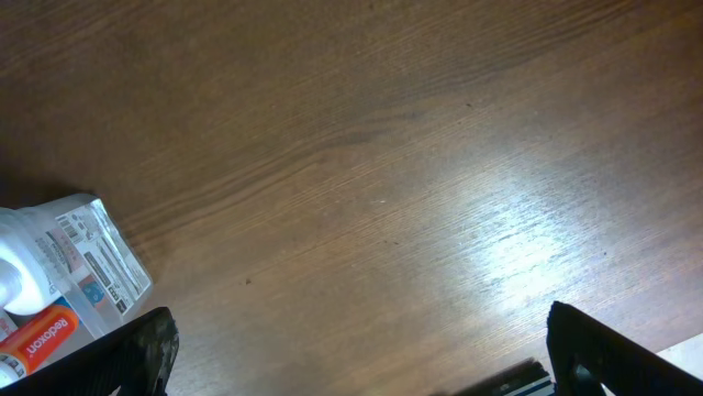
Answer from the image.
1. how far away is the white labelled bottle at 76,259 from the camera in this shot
About 10.3 inches
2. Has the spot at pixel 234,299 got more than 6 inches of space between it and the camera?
Yep
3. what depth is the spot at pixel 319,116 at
About 12.5 inches
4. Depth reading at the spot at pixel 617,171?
About 13.9 inches
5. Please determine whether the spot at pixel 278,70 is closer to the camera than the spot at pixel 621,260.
Yep
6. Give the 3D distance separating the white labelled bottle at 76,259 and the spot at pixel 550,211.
About 16.5 inches
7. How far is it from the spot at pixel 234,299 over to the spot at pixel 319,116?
About 7.9 inches
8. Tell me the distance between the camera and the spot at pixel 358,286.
About 14.4 inches
